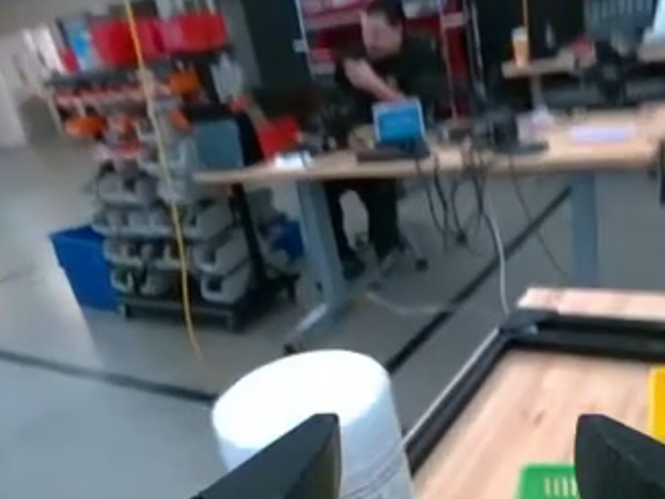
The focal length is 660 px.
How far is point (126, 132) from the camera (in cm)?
294.2
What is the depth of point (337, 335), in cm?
292.7
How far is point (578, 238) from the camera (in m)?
2.469
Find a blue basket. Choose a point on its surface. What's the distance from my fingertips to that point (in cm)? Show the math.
Where the fingertips would meet: pixel (463, 449), depth ≈ 11.0 cm
Blue basket: pixel (80, 246), depth ≈ 358.2 cm
Forward = object depth - fingertip depth = 358.2 - 11.0 = 347.2 cm
Right of the fingertips ≈ -177.9 cm
Down from the fingertips ≈ -50.5 cm
Total distance = √(forward² + right² + down²) = √(347.2² + (-177.9)² + (-50.5)²) = 393.4 cm
